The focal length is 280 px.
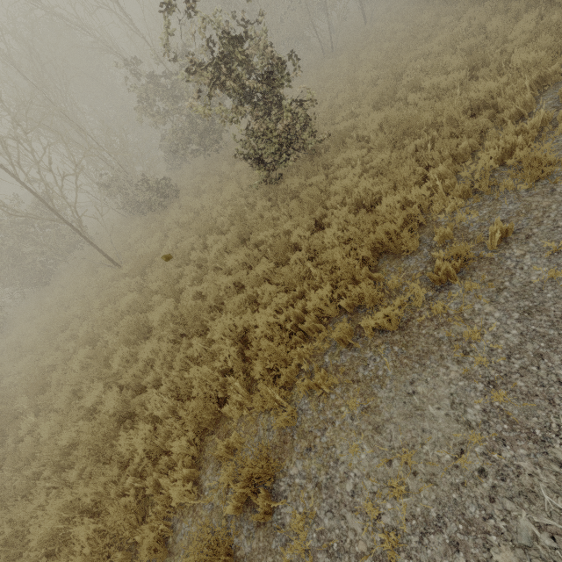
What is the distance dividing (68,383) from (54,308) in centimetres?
778

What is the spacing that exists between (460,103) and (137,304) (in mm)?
10138

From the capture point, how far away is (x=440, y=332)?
3.66m

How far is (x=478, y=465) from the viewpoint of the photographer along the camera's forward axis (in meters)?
2.67

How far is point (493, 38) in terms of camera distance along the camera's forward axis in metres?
8.11

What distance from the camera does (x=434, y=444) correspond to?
2.94 m

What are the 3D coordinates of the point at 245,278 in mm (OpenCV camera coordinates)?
(-847, -52, 6691)

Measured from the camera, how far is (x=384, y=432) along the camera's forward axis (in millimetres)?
3246

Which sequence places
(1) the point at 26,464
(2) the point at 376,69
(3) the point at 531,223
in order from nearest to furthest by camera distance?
(3) the point at 531,223 → (1) the point at 26,464 → (2) the point at 376,69

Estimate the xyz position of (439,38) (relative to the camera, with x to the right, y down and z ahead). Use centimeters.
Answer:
(571, -874, 1012)

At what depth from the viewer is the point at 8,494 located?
19.2 ft

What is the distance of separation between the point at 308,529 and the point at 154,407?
3.42m

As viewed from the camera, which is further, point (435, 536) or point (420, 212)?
point (420, 212)

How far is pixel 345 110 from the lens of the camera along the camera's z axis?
1048cm

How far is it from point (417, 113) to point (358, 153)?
1.98 metres

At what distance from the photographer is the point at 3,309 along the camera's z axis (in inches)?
595

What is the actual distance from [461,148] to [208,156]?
15.2 meters

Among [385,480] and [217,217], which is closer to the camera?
[385,480]

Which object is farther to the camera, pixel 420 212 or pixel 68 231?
pixel 68 231

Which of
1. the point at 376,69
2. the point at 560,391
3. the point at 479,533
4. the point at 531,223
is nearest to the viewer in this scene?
the point at 479,533

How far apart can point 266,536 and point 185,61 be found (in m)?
17.3

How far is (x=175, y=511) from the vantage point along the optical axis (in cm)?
394

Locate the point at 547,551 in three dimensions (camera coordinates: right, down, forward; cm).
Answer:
(204, 207, 215)
